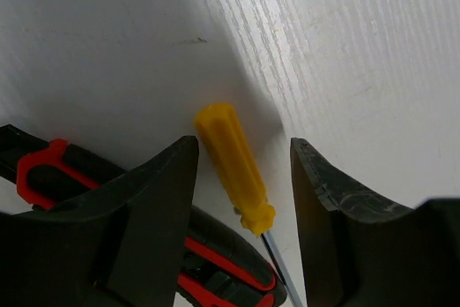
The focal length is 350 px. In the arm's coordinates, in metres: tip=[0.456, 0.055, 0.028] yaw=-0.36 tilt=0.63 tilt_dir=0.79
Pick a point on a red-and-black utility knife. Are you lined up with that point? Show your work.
Red-and-black utility knife: at (225, 279)
Going straight down, the gripper lands at: (241, 144)
Error right in the picture ≈ -0.010 m
Error up in the picture ≈ -0.066 m
Picture right, in the arm's axes = (cos(yaw), sin(yaw)) = (cos(-0.36), sin(-0.36)) = (0.936, -0.352)
Picture up, in the arm's axes = (-sin(yaw), cos(yaw)) = (0.352, 0.936)
Move = error right × picture right + error up × picture up = -0.010 × (0.936, -0.352) + (-0.066) × (0.352, 0.936) = (-0.033, -0.058) m
New position = tip + move = (0.456, 0.055) + (-0.033, -0.058) = (0.423, -0.003) m
Distance to move = √((-0.033)² + (-0.058)²) = 0.067 m
Lined up (within 0.02 m)? 0.067 ≥ 0.02, so no
